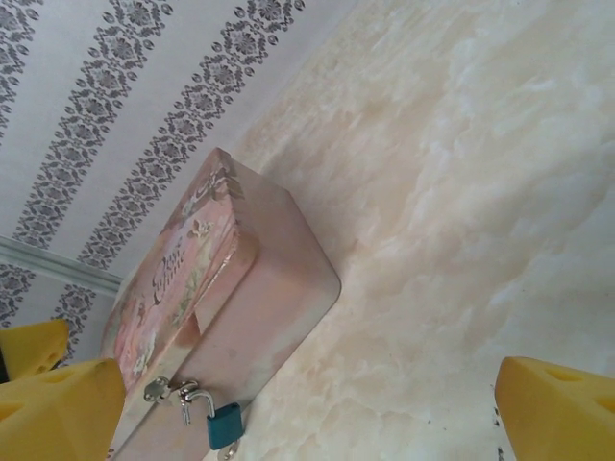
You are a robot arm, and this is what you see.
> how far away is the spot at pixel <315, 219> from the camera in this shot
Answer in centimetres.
32.5
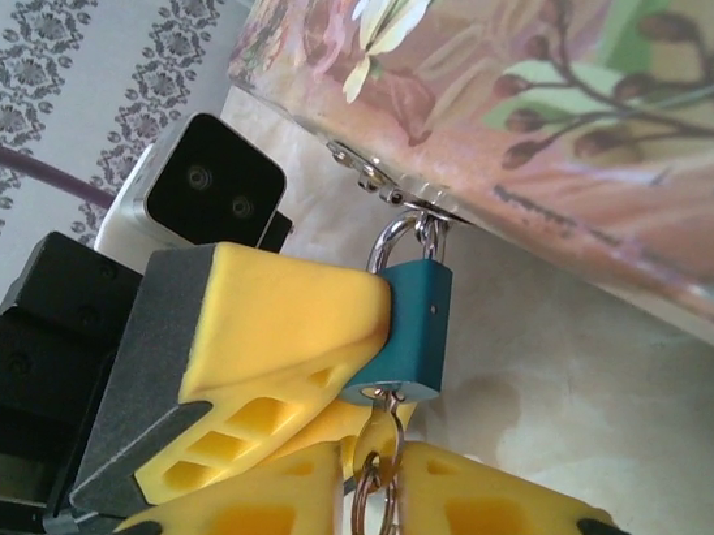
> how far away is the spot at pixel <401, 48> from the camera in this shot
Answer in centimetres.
7.9
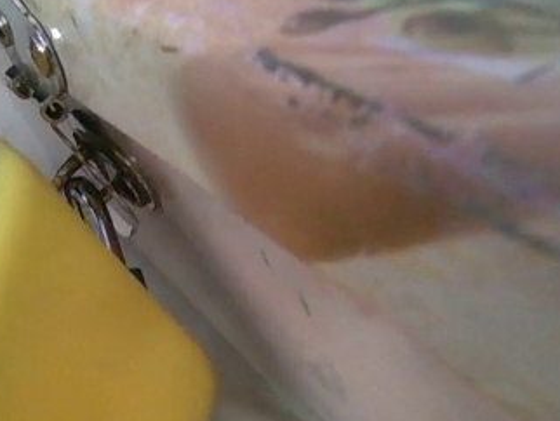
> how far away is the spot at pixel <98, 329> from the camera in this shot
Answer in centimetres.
6.2
